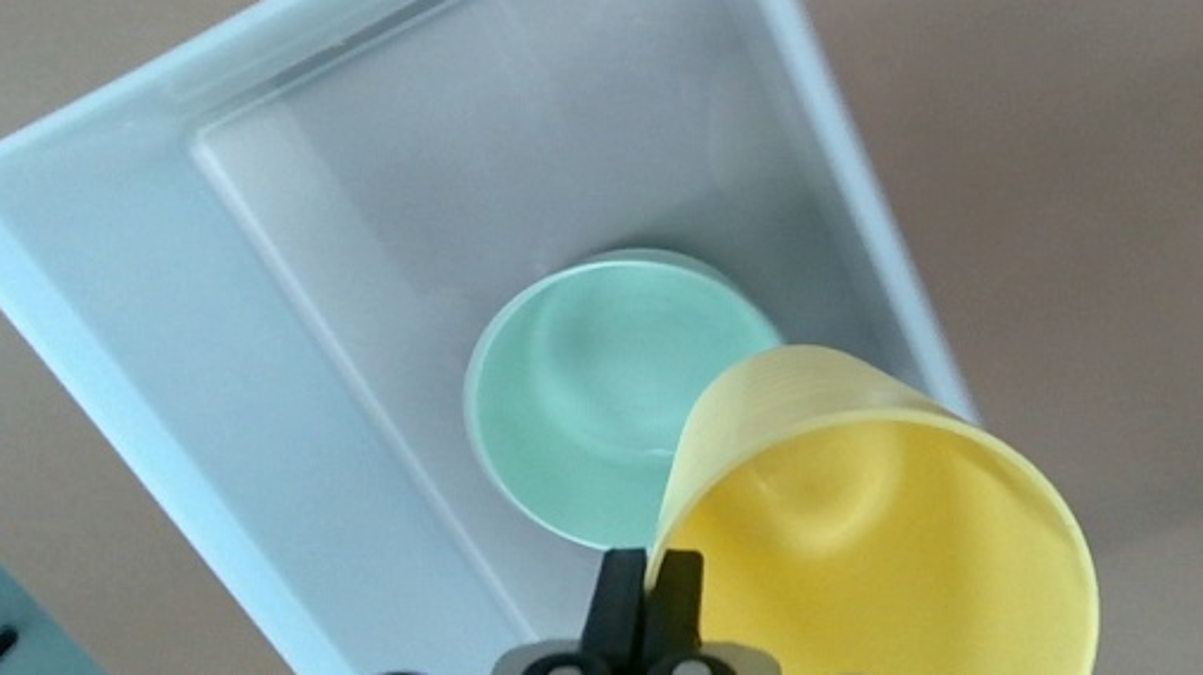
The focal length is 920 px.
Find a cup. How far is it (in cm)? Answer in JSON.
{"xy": [880, 569], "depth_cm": 21.5}
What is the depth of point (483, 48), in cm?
33.8
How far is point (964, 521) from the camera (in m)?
0.198
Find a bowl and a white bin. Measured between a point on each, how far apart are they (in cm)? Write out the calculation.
Bowl: at (595, 400), depth ≈ 38.5 cm
White bin: at (298, 127), depth ≈ 35.2 cm
Offset across the image ≈ 15.5 cm
Depth offset = 38.5 − 35.2 = 3.3 cm
Total distance = √(offset across the image² + depth offset²) = √(15.5² + 3.3²) = 15.8 cm
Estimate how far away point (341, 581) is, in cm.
37.2
